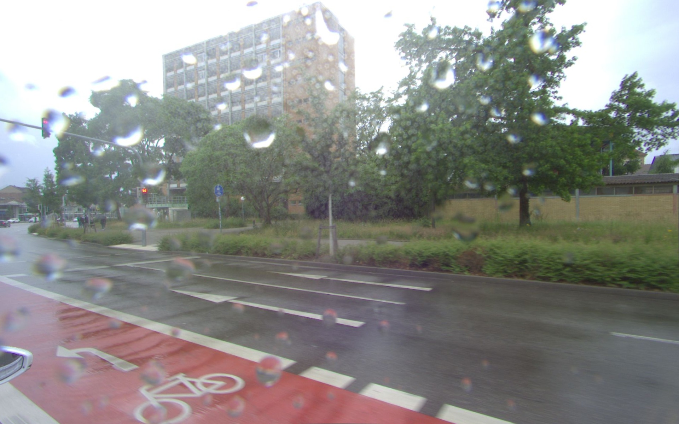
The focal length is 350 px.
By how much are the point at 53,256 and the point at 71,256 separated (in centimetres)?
77

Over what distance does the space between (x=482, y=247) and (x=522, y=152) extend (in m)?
8.79

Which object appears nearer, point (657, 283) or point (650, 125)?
point (657, 283)

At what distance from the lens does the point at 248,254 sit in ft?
44.4

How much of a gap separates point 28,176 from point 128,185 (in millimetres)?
13381

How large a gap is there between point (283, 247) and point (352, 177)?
14.2 metres

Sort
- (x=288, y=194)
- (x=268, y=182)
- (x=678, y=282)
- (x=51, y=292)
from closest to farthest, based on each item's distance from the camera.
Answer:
(x=678, y=282) < (x=51, y=292) < (x=288, y=194) < (x=268, y=182)

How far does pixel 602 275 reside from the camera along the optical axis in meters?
7.17

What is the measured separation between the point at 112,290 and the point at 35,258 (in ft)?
29.8

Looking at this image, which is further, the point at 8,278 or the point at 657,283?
the point at 8,278

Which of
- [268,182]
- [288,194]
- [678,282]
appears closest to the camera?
[678,282]

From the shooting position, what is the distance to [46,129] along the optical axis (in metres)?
15.7

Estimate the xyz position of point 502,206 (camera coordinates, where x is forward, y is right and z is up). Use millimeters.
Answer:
(26777, 12563, 876)

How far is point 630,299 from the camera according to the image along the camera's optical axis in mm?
6811

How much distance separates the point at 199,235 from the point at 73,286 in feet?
25.2

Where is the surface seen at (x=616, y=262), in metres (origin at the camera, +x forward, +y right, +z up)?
(7.22, 5.75, -0.88)

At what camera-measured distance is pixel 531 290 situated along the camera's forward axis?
765 cm

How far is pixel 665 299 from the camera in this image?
6568 millimetres

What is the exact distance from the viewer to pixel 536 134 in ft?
53.1

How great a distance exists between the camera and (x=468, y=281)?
27.7 ft

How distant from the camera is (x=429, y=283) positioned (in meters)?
8.73

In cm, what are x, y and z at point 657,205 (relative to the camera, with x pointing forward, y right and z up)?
(2265, 2070, 80)
